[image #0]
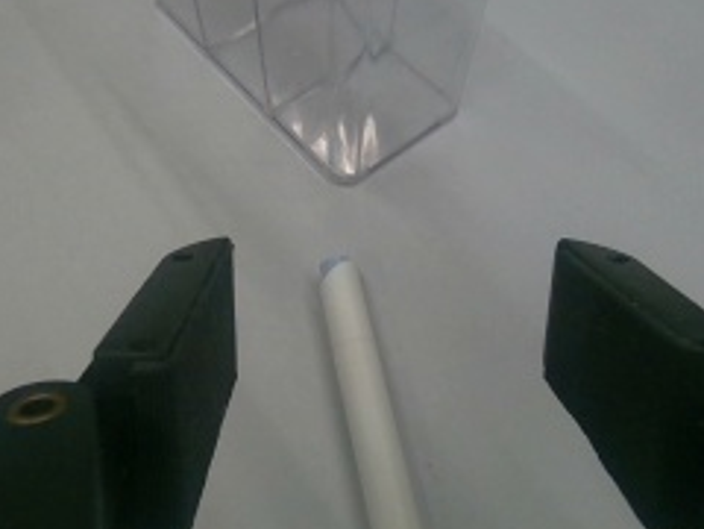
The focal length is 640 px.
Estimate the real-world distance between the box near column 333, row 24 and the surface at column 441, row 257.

about 0.085 metres

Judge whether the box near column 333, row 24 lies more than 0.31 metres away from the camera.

no

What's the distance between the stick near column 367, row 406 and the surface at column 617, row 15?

about 0.202 metres

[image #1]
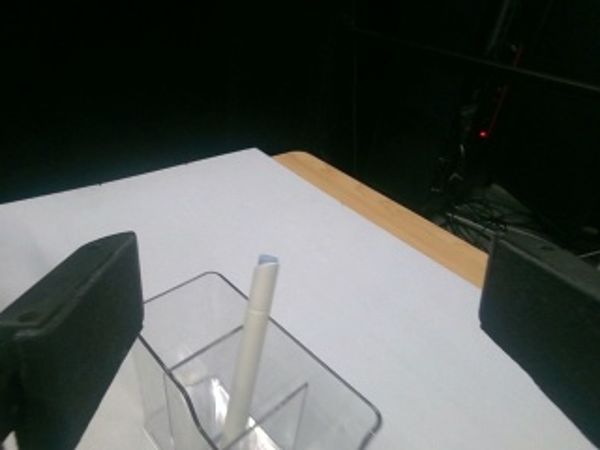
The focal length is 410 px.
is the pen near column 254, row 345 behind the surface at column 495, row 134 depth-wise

no

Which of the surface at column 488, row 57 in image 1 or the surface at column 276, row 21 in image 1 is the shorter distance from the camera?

the surface at column 276, row 21 in image 1

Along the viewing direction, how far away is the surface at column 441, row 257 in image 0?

about 0.212 metres

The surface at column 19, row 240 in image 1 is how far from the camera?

about 0.392 metres

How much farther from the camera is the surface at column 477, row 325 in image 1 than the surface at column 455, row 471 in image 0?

0.206 metres

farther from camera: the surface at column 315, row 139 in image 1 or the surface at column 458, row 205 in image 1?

the surface at column 458, row 205 in image 1

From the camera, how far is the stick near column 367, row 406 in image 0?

about 0.179 metres

